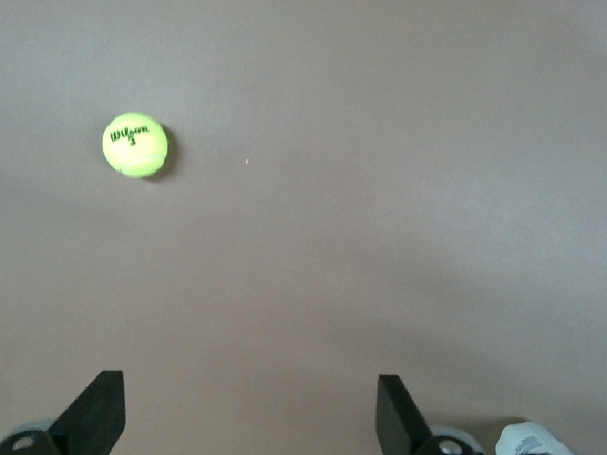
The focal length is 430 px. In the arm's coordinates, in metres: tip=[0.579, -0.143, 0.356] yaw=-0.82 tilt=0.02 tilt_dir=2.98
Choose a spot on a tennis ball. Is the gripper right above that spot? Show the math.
Tennis ball: at (135, 145)
Where the gripper would land: (274, 257)
Offset right in the image ≈ -0.140 m
Offset up in the image ≈ 0.131 m
Image right, in the arm's axes = (cos(yaw), sin(yaw)) = (cos(-0.82), sin(-0.82)) = (0.682, -0.731)
Image up, in the arm's axes = (-sin(yaw), cos(yaw)) = (0.731, 0.682)
Move = offset right × image right + offset up × image up = -0.140 × (0.682, -0.731) + 0.131 × (0.731, 0.682) = (0.000, 0.192) m
New position = tip + move = (0.579, -0.143) + (0.000, 0.192) = (0.579, 0.049) m
Length of the move = √(0.000² + 0.192²) = 0.192 m
Lined up (within 0.02 m)? 0.192 ≥ 0.02, so no
